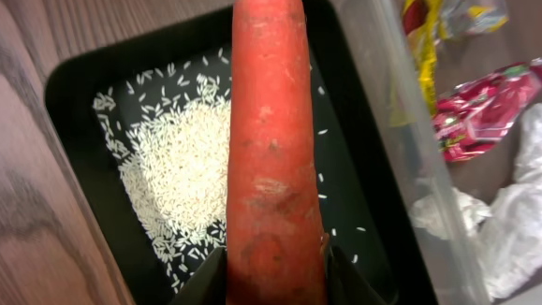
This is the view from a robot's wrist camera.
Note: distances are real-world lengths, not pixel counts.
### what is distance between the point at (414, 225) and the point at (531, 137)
About 137 millimeters

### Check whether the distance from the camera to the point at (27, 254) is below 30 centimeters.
Yes

